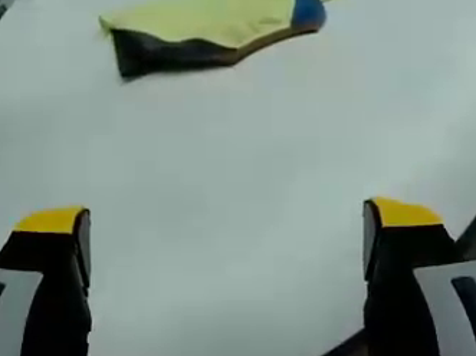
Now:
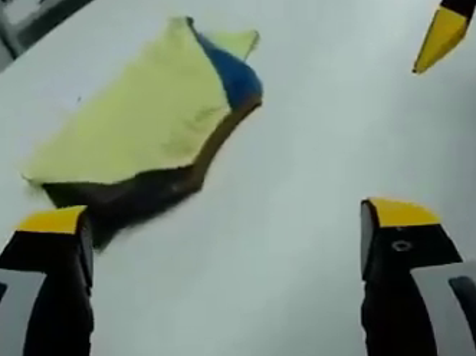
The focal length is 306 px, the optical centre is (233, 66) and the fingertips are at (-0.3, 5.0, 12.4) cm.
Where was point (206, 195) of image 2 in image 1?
[238, 73]
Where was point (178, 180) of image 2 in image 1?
[220, 54]
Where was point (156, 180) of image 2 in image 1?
[203, 47]
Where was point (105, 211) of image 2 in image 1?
[150, 55]
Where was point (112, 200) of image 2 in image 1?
[160, 47]
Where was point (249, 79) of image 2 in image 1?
[317, 12]
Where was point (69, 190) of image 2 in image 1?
[131, 36]
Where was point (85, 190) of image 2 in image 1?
[143, 39]
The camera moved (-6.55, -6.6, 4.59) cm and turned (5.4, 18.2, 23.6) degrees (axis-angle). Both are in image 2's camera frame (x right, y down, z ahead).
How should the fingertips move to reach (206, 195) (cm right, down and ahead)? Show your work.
Same point in image 1: (238, 73)
Lens distortion: too large to triangulate
Estimated depth ≈ 26.5 cm
Right of the camera ≈ -2.5 cm
Down from the camera ≈ 12.0 cm
From the fingertips = (right, down, depth) - fingertips = (-2.5, 12.0, 26.5) - (-0.3, 5.0, 12.4) = (-2.2, 7.0, 14.1) cm
Between the fingers? no
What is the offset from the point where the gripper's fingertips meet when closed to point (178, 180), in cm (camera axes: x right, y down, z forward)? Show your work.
Same point in image 1: (220, 54)
Lens distortion: too large to triangulate
Estimated depth ≈ 28.2 cm
Right of the camera ≈ -5.4 cm
Down from the camera ≈ 11.1 cm
From the fingertips = (right, down, depth) - fingertips = (-5.4, 11.1, 28.2) - (-0.3, 5.0, 12.4) = (-5.1, 6.1, 15.8) cm
Between the fingers? no
